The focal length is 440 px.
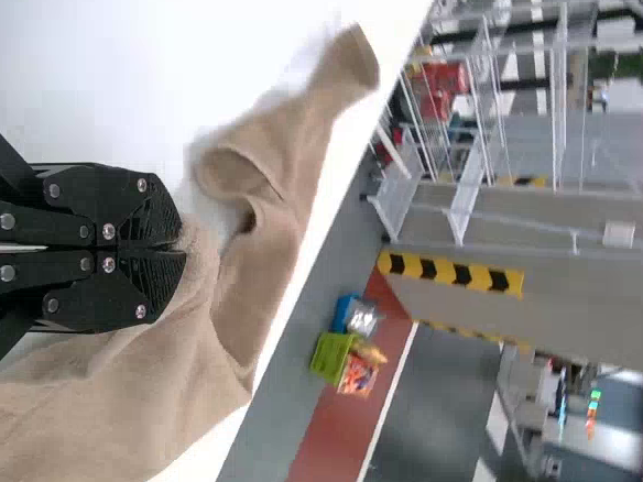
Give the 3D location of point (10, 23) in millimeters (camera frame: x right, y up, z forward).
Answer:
(-209, 146, 294)

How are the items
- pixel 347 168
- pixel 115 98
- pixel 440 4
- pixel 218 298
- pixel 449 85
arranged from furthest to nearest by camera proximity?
pixel 440 4
pixel 449 85
pixel 347 168
pixel 218 298
pixel 115 98

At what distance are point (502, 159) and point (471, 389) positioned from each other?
332.4cm

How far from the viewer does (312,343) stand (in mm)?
2083

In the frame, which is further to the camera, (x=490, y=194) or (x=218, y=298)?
(x=490, y=194)

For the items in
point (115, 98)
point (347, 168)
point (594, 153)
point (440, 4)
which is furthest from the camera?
point (440, 4)

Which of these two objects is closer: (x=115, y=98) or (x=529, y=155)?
(x=115, y=98)

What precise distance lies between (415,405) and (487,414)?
292.8 cm

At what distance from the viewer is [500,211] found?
2.388 metres

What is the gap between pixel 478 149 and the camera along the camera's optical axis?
2.286 metres

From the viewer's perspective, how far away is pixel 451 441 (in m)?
4.444

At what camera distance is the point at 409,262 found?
2447 mm

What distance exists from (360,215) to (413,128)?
1.809 ft

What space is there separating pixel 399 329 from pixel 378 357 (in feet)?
2.967

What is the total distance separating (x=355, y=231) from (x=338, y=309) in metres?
0.417

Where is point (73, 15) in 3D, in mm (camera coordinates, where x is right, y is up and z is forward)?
(-185, 168, 324)

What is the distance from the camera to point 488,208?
2.437m

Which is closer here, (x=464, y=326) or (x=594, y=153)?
(x=594, y=153)

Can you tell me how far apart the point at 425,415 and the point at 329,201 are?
3.488m

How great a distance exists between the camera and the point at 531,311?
2.227m

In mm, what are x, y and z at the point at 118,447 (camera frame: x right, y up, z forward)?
(-160, -163, 339)

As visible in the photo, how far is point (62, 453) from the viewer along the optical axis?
12.75 inches

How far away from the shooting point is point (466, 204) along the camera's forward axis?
2.269m
